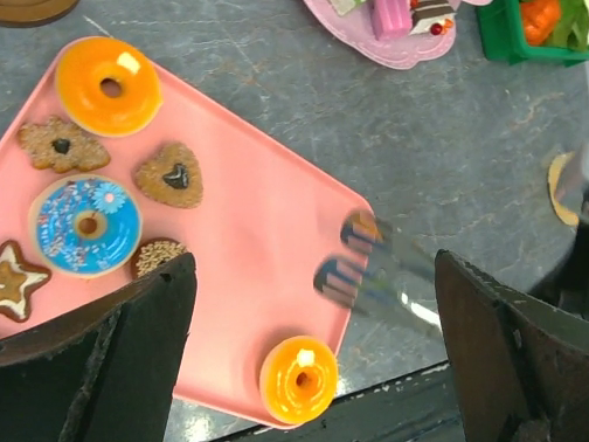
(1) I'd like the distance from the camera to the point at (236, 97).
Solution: 40.2 cm
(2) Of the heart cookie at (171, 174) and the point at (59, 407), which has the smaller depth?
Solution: The point at (59, 407)
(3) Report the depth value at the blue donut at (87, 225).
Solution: 31.1 cm
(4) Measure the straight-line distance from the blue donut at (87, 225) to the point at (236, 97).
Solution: 16.8 cm
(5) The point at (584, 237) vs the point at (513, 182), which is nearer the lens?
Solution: The point at (584, 237)
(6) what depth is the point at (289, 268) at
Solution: 41.3 cm
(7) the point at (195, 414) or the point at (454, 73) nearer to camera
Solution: The point at (195, 414)
